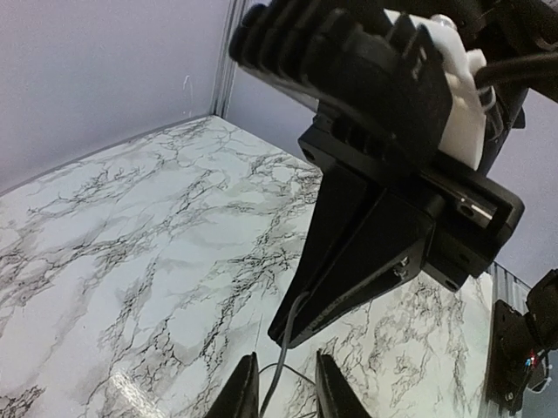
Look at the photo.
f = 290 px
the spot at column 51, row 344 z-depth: 20.7 cm.
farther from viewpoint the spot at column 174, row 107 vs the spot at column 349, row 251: The spot at column 174, row 107.
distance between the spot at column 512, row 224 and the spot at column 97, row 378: 31.5 cm.
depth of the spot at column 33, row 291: 23.8 cm.
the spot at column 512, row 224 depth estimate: 8.5 cm.
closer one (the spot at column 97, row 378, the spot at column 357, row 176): The spot at column 357, row 176.
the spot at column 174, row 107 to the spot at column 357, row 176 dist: 59.3 cm.
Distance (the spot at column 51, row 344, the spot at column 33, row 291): 7.3 cm.
